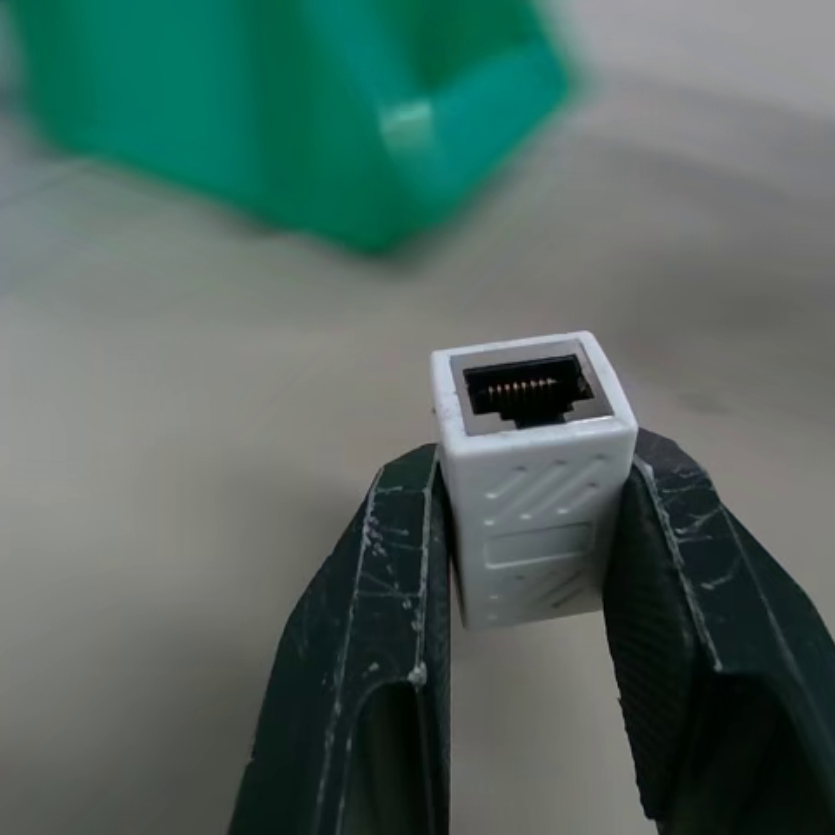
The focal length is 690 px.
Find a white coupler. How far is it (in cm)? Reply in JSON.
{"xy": [533, 470], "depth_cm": 7.6}
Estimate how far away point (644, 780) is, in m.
0.070
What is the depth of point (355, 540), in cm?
7.0
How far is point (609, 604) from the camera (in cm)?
8.4
